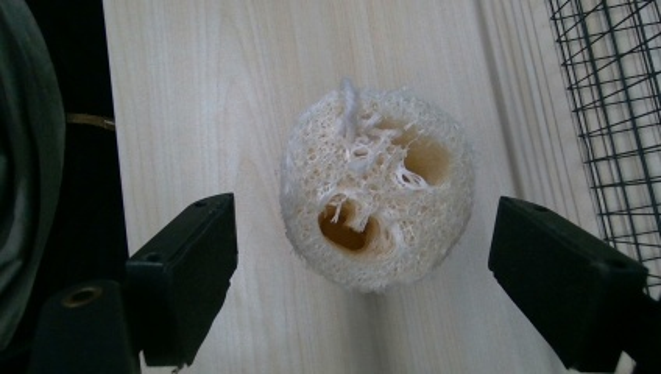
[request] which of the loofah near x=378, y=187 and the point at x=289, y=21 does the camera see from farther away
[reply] The point at x=289, y=21.
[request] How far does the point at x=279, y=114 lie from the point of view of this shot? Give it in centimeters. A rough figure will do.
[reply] 18 centimeters.
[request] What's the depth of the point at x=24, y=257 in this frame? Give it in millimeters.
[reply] 248 millimeters.
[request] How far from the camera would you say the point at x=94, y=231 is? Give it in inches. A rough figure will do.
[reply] 11 inches.
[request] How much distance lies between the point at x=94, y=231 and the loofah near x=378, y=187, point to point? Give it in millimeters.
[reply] 276 millimeters.
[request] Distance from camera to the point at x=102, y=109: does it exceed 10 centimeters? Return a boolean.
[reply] True
